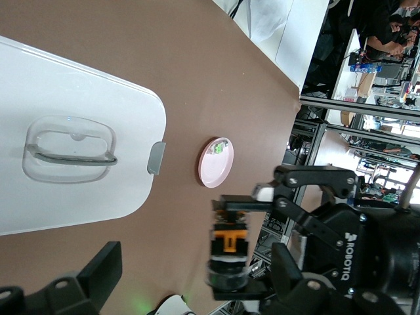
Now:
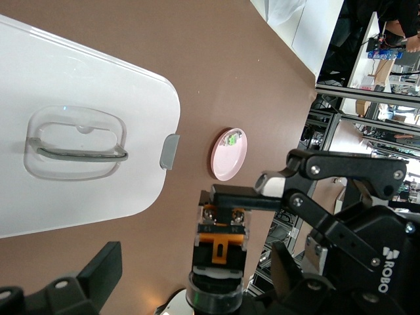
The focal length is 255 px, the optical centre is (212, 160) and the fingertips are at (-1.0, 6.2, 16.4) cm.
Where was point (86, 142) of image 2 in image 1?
[79, 148]
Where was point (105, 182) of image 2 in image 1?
[97, 185]
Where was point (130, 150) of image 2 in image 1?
[120, 156]
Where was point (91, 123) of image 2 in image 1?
[84, 131]
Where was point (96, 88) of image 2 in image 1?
[89, 100]
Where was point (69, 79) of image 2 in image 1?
[65, 92]
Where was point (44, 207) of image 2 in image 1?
[40, 207]
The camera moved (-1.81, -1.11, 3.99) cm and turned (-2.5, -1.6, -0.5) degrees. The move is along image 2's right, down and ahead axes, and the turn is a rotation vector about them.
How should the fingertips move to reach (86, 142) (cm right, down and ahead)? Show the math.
In image 1: (79, 148)
Lens distortion: small
With the camera's turn undone = (79, 148) rotated by (2.5, 1.6, 0.5) degrees = (88, 136)
Shift in y = 136 - 142 = -6 px, too small to triangulate
Depth ≈ 33.3 cm
Right of the camera ≈ -16.6 cm
Down from the camera ≈ -2.4 cm
Offset = (right, down, depth) - fingertips = (-16.6, -2.4, 33.3) - (-1.0, 6.2, 16.4) = (-15.6, -8.6, 16.9) cm
Between the fingers? no
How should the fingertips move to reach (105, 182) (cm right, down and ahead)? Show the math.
In image 1: (97, 185)
Lens distortion: small
With the camera's turn undone = (97, 185) rotated by (2.5, 1.6, 0.5) degrees = (106, 173)
Shift in y = 173 - 182 = -9 px, too small to triangulate
Depth ≈ 37.5 cm
Right of the camera = (x - centre x) × depth / focal length = (105 - 212) × 37.5 / 255 = -15.7 cm
Down from the camera = (y - centre y) × depth / focal length = (182 - 160) × 37.5 / 255 = 3.2 cm
Offset = (right, down, depth) - fingertips = (-15.7, 3.2, 37.5) - (-1.0, 6.2, 16.4) = (-14.7, -3.0, 21.1) cm
Between the fingers? no
